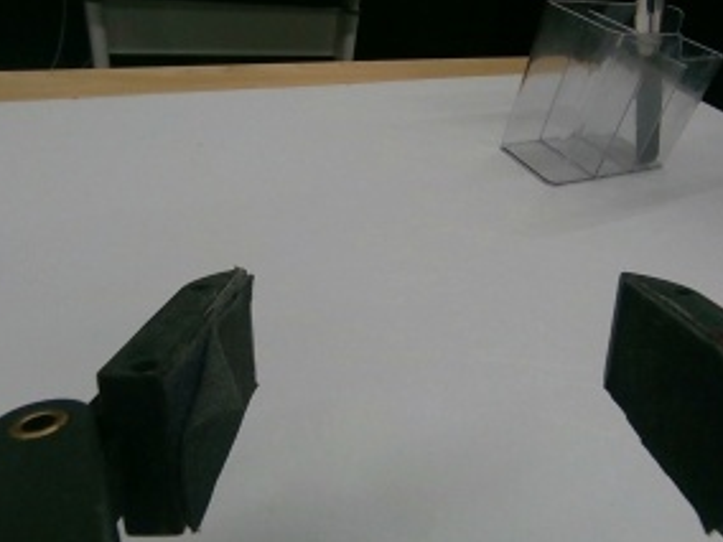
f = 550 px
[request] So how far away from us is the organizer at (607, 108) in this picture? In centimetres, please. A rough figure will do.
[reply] 35 centimetres or so.
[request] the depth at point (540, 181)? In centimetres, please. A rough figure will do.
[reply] Its depth is about 38 centimetres.
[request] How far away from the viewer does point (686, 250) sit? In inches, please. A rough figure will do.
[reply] Its depth is about 13 inches.
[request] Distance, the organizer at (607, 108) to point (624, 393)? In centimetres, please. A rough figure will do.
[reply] About 30 centimetres, straight-line.
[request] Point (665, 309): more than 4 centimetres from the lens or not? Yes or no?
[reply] yes
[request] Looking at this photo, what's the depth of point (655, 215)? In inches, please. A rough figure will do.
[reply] Roughly 14 inches from the viewpoint.
